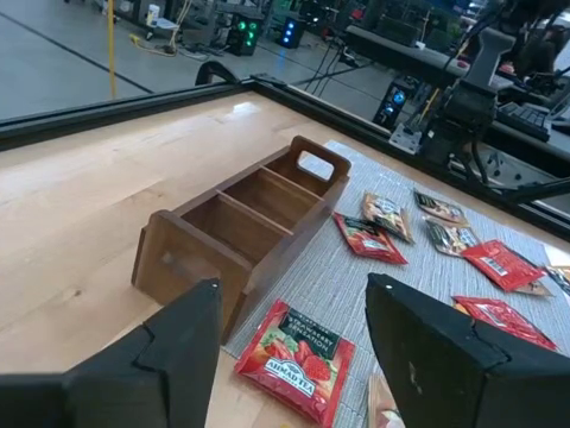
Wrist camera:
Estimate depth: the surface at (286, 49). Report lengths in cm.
449.5 cm.
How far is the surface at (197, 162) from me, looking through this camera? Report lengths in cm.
43.4 cm.
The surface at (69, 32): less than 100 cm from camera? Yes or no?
No.
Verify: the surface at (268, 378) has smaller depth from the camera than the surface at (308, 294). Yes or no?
Yes.
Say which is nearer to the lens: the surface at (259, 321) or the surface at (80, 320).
The surface at (80, 320).
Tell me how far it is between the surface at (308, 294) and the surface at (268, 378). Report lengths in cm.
9.6 cm.
